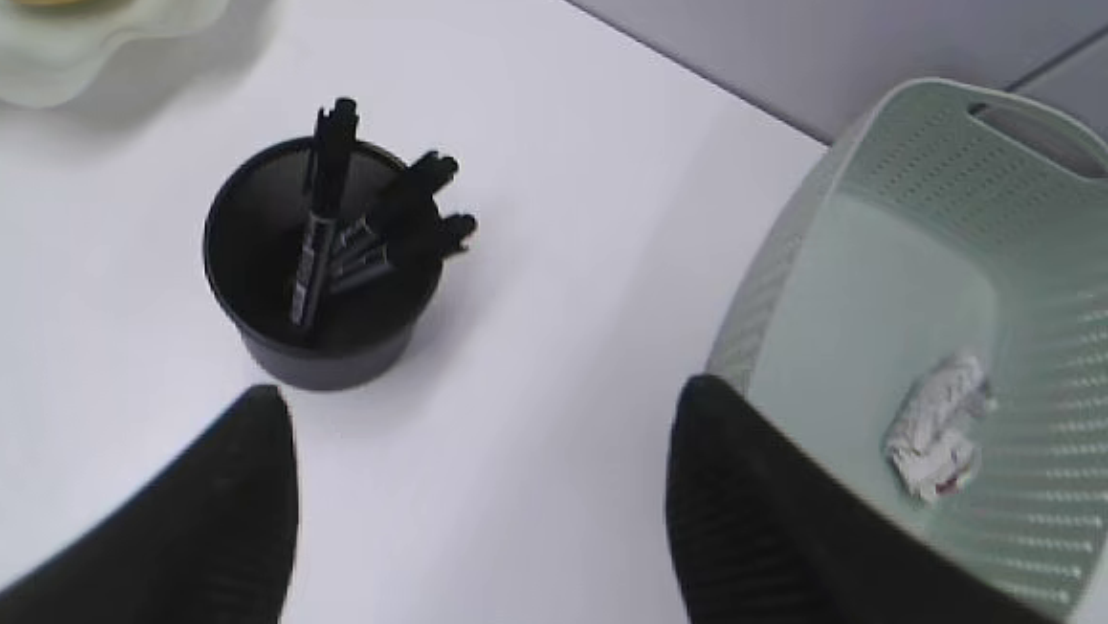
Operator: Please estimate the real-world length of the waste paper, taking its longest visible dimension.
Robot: 70 millimetres.
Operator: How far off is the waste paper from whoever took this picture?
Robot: 432 millimetres.
